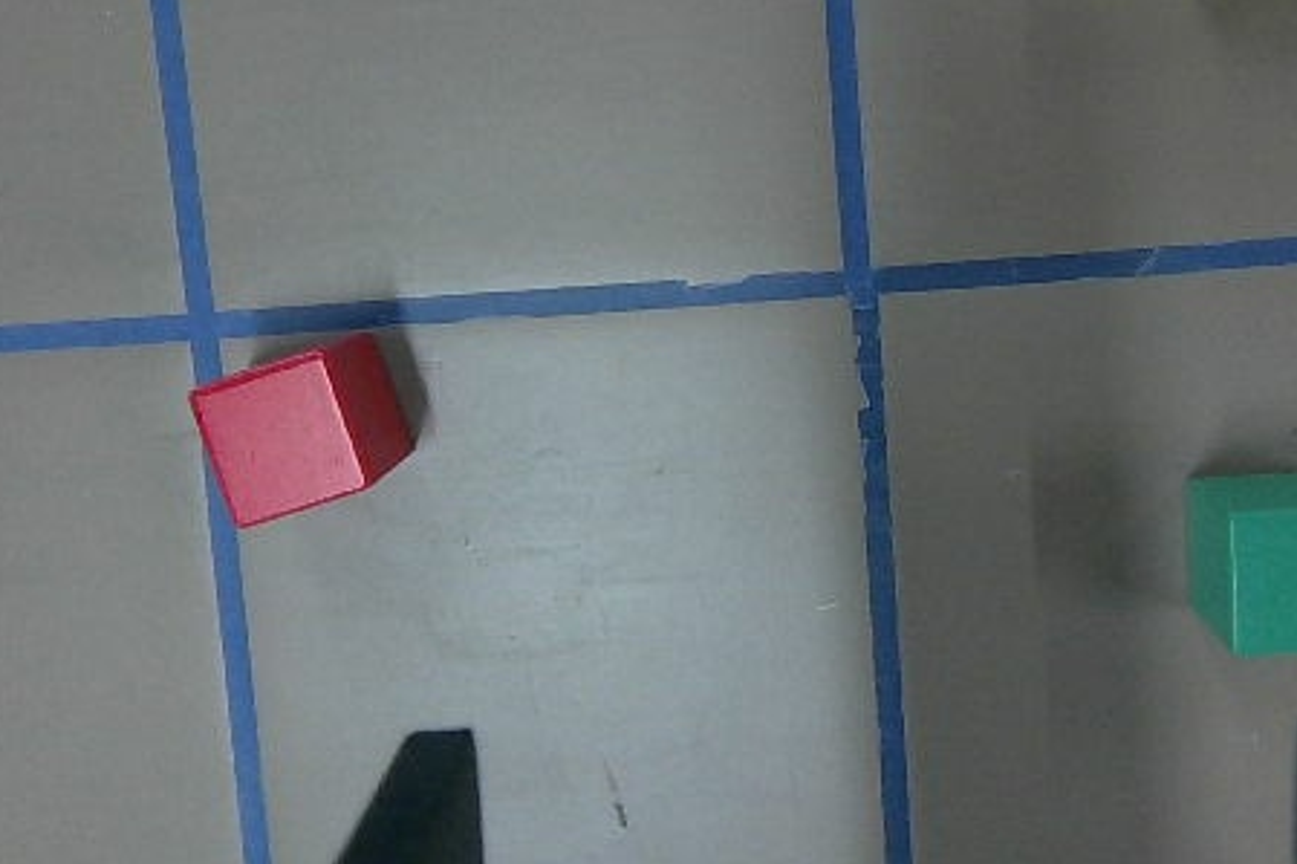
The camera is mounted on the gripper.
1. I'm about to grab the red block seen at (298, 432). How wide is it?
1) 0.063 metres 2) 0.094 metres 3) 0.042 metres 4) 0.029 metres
1
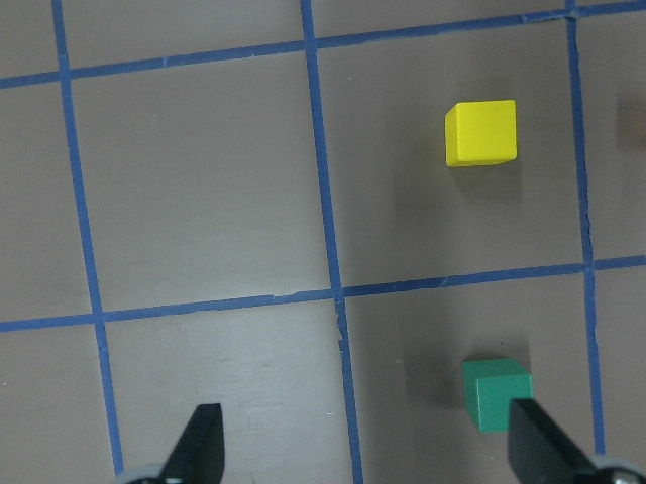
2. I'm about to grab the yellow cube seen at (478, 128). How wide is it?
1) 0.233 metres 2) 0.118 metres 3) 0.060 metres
3
